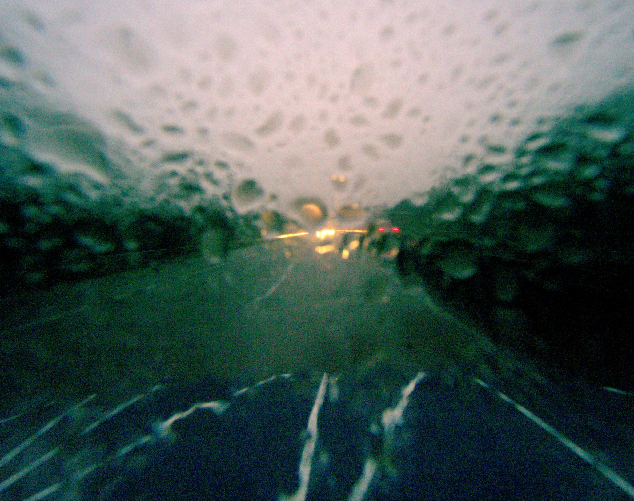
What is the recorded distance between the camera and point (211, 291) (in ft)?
27.6

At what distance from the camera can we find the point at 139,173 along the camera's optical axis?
3849 cm

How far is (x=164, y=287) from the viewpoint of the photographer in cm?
923

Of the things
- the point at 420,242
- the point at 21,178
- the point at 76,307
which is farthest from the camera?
the point at 21,178

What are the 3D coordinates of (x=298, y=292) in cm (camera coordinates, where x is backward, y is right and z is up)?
(-746, -48, -109)

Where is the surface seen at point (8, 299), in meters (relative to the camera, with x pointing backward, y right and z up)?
(-8.49, -8.84, -1.38)

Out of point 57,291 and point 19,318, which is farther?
point 57,291

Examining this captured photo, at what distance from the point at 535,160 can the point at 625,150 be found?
9.66 meters

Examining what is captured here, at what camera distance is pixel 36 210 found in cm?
3889

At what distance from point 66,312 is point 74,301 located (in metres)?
1.40

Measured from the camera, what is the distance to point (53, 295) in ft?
29.0

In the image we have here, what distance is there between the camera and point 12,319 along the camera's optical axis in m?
6.34

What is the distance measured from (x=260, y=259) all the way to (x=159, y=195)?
31794 mm

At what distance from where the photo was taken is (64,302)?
782 cm

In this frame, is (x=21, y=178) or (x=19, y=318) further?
(x=21, y=178)

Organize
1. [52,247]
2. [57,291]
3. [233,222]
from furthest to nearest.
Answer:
[233,222] → [52,247] → [57,291]

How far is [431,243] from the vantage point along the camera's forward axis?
11325 mm

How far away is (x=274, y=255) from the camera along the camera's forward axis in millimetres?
19186

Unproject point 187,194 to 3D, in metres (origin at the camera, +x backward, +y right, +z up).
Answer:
(-50.68, -23.20, 10.06)

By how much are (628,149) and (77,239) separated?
66707 millimetres

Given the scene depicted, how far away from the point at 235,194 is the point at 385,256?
198ft

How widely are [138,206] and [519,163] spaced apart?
60.0m

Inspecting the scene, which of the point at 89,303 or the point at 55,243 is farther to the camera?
the point at 55,243
